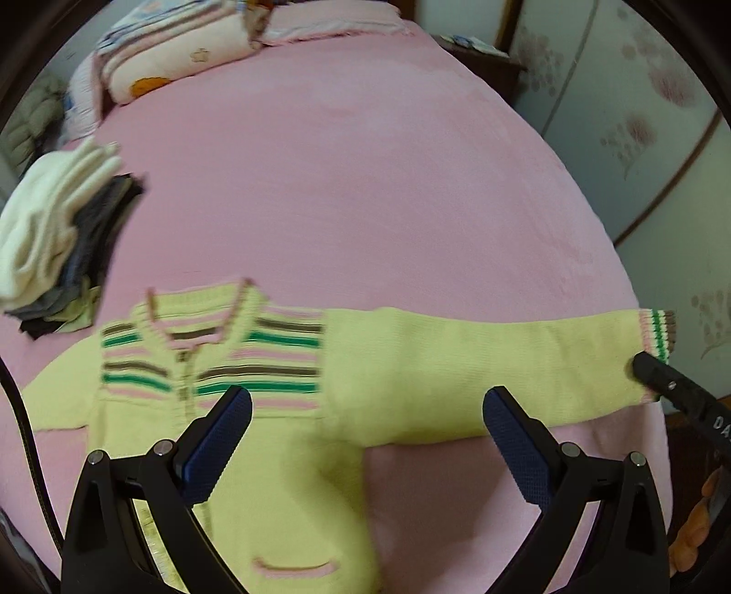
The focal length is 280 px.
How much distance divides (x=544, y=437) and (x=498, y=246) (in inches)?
10.48

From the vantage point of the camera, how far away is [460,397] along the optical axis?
21.9 cm

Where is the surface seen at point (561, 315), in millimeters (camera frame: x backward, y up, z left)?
(-257, -6, -218)

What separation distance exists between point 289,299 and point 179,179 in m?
0.31

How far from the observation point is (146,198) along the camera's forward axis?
330 millimetres

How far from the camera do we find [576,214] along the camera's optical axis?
330 millimetres

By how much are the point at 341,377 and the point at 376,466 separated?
0.263 feet

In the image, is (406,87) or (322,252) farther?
(406,87)

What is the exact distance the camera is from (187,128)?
41.8 cm

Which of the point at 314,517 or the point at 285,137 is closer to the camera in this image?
the point at 314,517

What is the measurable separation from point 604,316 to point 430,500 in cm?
29.2

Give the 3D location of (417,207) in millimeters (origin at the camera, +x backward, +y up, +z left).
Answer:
(-312, 120, -62)

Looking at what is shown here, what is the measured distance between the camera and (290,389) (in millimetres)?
224

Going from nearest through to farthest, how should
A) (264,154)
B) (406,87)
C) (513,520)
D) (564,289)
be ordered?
(513,520), (564,289), (264,154), (406,87)

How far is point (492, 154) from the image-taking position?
0.37m

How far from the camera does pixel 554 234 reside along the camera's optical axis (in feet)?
1.01

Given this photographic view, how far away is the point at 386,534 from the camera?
174 mm
